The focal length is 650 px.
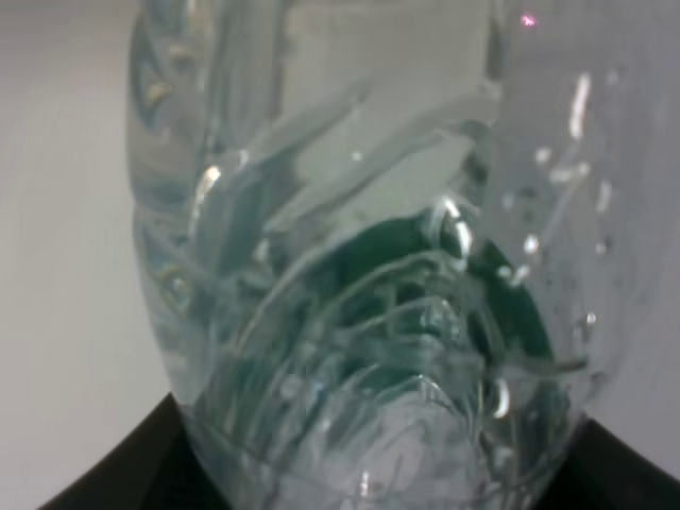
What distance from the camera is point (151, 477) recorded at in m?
0.098

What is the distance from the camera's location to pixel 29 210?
0.604 ft

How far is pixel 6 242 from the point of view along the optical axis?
0.182 m

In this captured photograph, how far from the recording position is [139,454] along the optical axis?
9.8cm

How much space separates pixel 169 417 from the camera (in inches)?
4.17

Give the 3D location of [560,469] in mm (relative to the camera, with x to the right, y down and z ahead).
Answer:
(38, 37, 113)

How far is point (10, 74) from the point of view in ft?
0.544

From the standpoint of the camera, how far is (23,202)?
7.16 inches

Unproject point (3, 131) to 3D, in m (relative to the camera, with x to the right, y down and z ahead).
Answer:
(-0.088, -0.032, 0.170)

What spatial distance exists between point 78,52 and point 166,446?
12.3 centimetres

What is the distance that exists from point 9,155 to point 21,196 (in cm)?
1.2

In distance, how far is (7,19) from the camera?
160mm

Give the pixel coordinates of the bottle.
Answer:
[350, 265]

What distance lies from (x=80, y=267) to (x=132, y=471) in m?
0.123
